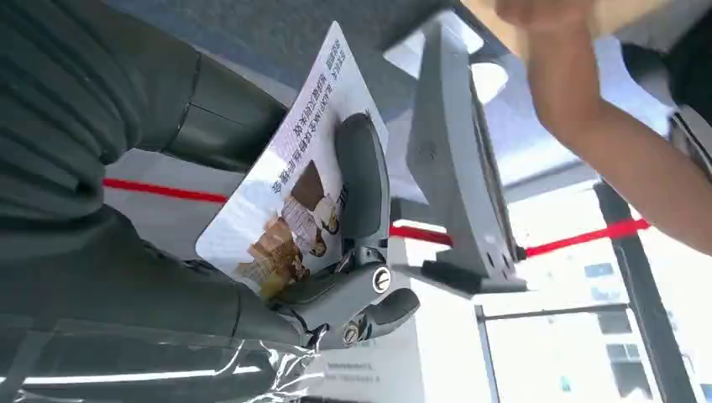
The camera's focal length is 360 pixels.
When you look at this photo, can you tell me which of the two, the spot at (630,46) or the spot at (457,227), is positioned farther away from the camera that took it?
The spot at (457,227).
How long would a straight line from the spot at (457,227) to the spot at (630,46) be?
Approx. 65.4 cm.
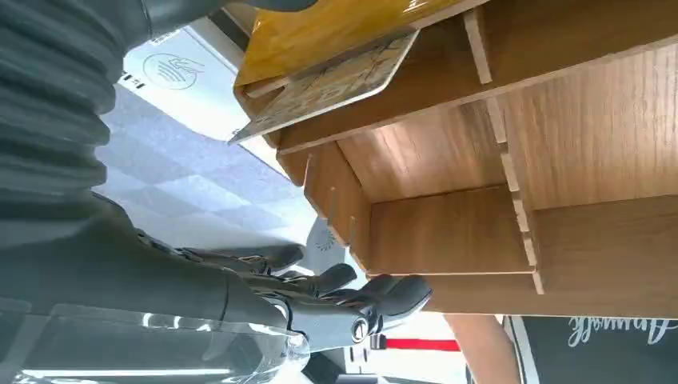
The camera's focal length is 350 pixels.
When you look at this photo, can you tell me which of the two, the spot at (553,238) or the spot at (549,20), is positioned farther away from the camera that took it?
The spot at (553,238).
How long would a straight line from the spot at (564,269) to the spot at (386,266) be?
Approx. 9.5 cm.
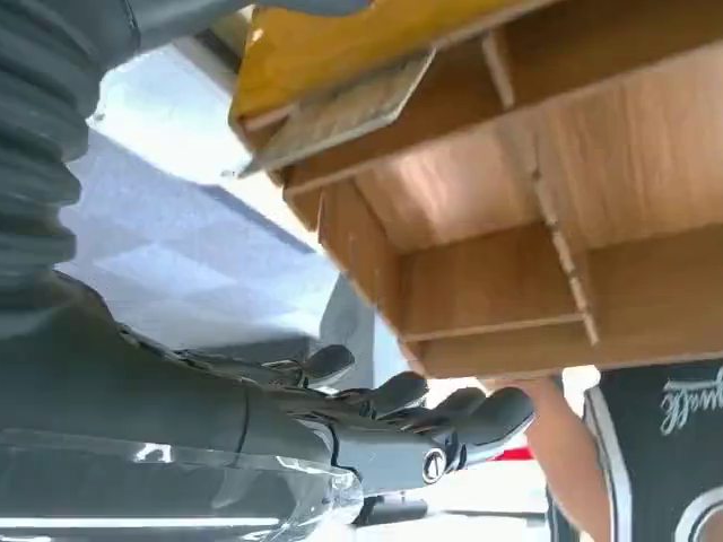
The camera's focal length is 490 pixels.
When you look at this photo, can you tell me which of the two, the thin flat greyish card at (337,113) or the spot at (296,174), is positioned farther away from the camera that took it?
The spot at (296,174).
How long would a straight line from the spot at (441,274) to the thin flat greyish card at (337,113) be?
Approx. 13.2 cm.
